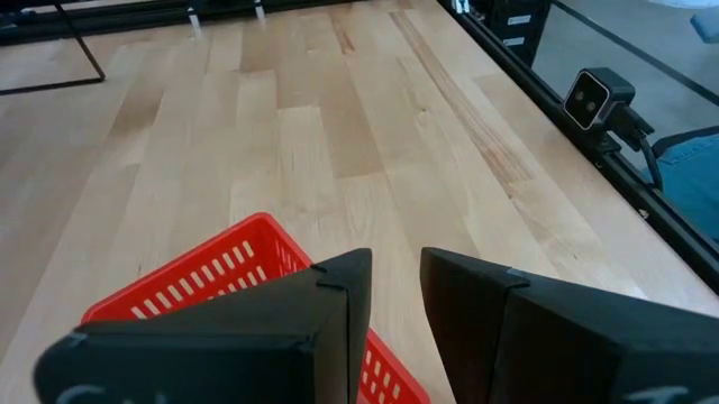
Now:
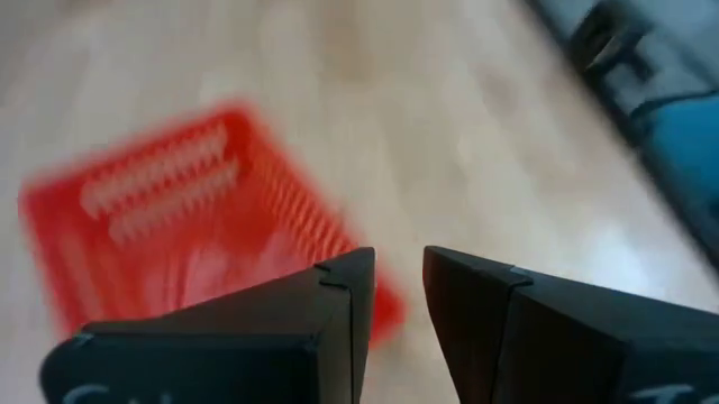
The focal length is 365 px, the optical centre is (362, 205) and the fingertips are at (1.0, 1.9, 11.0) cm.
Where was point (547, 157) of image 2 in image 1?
[556, 225]
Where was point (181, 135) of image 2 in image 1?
[218, 245]
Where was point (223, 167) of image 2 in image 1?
[254, 268]
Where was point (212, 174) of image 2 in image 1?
[245, 276]
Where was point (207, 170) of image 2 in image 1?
[242, 271]
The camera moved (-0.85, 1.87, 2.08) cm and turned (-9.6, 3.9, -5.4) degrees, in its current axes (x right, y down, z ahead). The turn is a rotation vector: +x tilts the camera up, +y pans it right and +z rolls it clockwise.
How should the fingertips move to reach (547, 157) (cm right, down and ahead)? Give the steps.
In image 1: (556, 225)
Lens distortion: small
With the camera's turn undone = (556, 225) rotated by (9.6, -3.9, 5.4) degrees = (526, 181)
Shift in y = 181 − 157 = 24 px
Pixels from centre = 181 − 205 = -24 px
Depth = (focal length × move down − pixels from centre × move ahead) ÷ shift = (365 × 1.87 − (-24) × 2.08) ÷ 24 = (682.55 − (-49.92)) ÷ 24 = 732.47 ÷ 24 = 30.5 cm
Right of the camera ≈ 15.6 cm
Down from the camera ≈ -4.1 cm
Offset = (right, down, depth) − fingertips = (15.6, -4.1, 30.5) − (1.0, 1.9, 11.0) = (14.6, -6.0, 19.5) cm
Between the fingers? no
